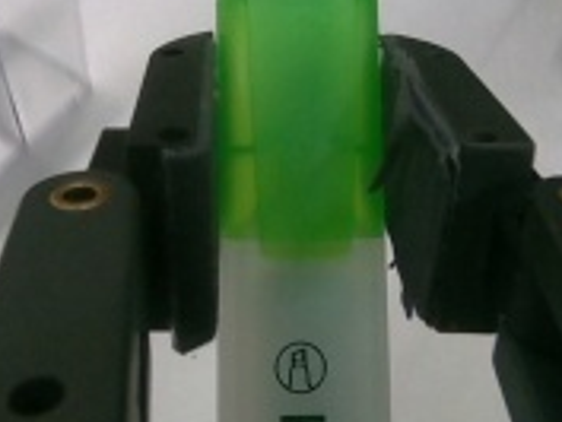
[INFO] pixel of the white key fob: can't see any white key fob
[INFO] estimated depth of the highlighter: 87 mm
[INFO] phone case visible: NO
